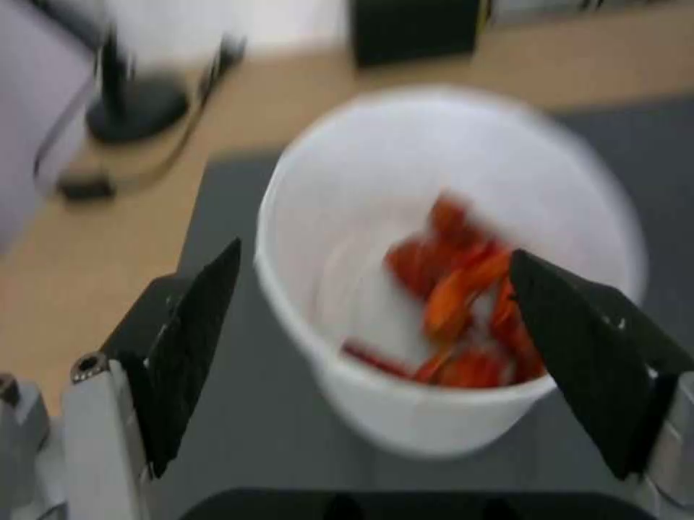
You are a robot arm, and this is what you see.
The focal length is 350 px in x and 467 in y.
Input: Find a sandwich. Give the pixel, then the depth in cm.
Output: I can't see the sandwich here.
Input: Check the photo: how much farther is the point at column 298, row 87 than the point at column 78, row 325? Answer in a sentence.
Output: The additional distance from the camera to the point at column 298, row 87, beyond the point at column 78, row 325, is 25.6 cm.
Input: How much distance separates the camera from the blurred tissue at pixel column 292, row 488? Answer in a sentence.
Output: I can't see the blurred tissue here.
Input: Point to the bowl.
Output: column 448, row 238
